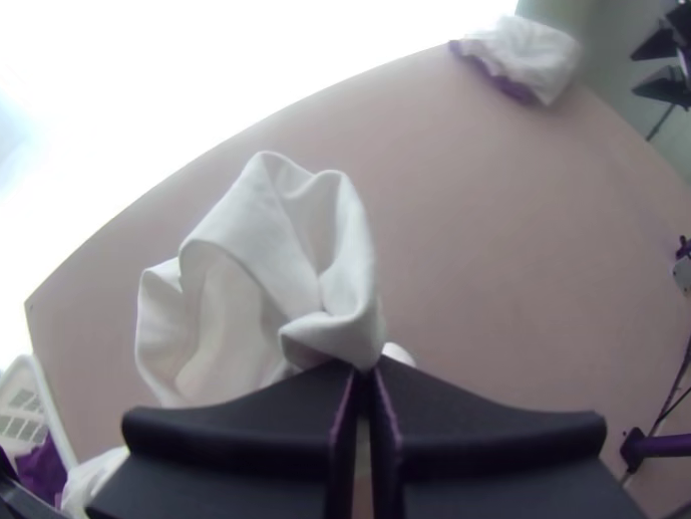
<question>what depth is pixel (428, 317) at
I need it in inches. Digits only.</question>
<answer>15.1</answer>
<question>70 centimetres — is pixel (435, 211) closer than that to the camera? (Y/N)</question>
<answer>Y.</answer>
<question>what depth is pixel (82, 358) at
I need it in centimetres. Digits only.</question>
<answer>36.3</answer>
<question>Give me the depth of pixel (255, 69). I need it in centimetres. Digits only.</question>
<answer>57.6</answer>
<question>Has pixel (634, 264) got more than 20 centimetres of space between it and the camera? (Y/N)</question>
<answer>Y.</answer>
